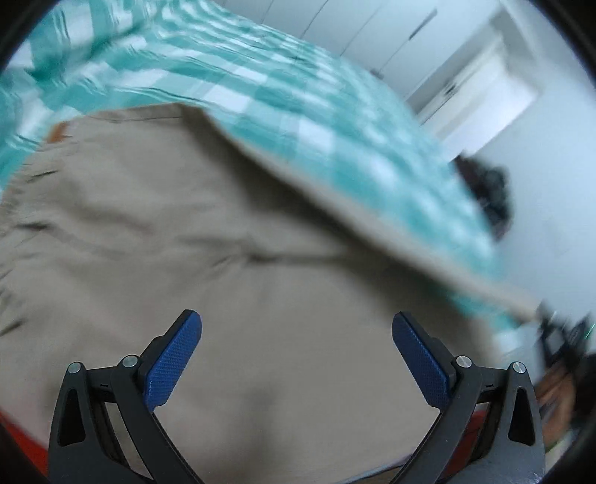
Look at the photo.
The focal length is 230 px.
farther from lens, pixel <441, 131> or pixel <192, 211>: pixel <441, 131>
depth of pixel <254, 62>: 0.459m
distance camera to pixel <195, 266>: 0.170m
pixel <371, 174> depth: 0.410m
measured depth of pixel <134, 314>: 0.124m
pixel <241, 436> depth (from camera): 0.113m
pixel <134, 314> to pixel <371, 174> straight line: 0.427m
